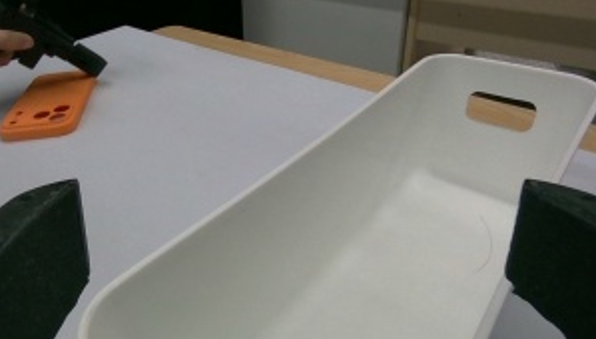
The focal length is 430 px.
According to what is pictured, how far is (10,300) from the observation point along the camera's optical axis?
0.204ft

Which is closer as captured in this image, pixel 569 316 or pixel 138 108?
pixel 569 316

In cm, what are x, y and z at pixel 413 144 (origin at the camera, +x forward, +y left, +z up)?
(31.5, -8.1, 1.8)

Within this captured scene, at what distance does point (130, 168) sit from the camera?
13.93 inches

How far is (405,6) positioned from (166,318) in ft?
4.927

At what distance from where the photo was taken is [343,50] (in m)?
1.681

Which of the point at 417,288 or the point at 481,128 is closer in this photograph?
the point at 417,288

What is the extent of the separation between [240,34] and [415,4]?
2.182 ft

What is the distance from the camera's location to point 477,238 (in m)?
0.283

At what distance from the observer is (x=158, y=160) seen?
14.31 inches

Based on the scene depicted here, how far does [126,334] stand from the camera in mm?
141

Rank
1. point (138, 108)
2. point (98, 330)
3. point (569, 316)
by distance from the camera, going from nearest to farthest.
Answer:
point (569, 316) < point (98, 330) < point (138, 108)

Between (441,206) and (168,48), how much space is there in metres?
0.459

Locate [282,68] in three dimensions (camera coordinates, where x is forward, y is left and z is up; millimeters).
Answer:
(533, 21, 124)

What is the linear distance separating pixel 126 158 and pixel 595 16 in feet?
4.331

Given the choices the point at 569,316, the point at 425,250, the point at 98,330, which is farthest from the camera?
the point at 425,250

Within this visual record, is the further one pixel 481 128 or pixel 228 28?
pixel 228 28

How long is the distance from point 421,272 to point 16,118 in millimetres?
399

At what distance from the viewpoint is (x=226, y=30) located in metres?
1.646

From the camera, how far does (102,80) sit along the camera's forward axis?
515mm

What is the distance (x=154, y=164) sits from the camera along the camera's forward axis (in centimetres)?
36.0

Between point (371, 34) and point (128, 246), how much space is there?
57.61 inches

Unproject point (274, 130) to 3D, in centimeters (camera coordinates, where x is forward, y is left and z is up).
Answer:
(40.5, 2.3, 3.6)
